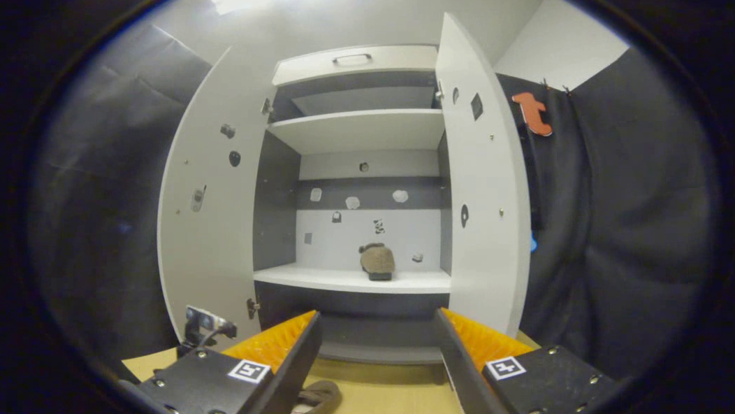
Input: Tell me the distance from the viewpoint to the point at x=460, y=266. Report lengths in centimeters.
Output: Approximately 35.3 cm
Input: From where this photo was taken, how far away is the point at x=471, y=90 in centimeters?
Output: Approximately 25.7 cm
Input: how far between the point at x=410, y=227 and the point at x=412, y=250
Report lengths in centimeters.
Output: Approximately 8.9 cm
Input: How much is the distance from the point at x=460, y=266 to the point at x=533, y=173 in centimeters?
Output: Approximately 71.7 cm
Input: what depth is the point at x=337, y=304 at
Report lengths in centimeters.
Output: Approximately 68.5 cm
Input: How far would I have to move to get from the point at x=471, y=90 to the point at x=337, y=304 in a straight line in centimeters?
Output: Approximately 75.2 cm
